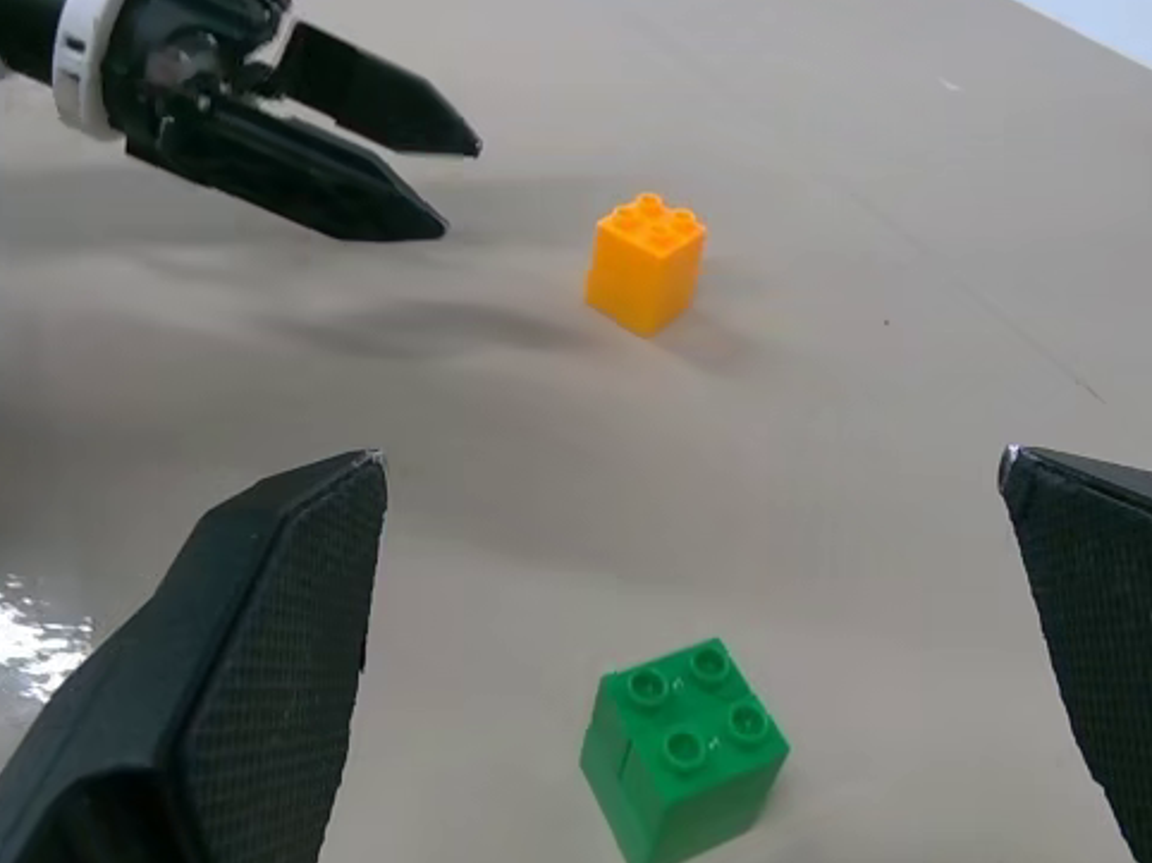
Give me the width of the green cube at pixel (682, 756), please.
Answer:
Roughly 4.3 cm
How about the yellow-orange cube at pixel (646, 264), does it exceed 2 cm across? Return a boolean.
Answer:
True
If you measured from the camera, would the green cube at pixel (682, 756) or the yellow-orange cube at pixel (646, 264) be closer?
Answer:
The green cube
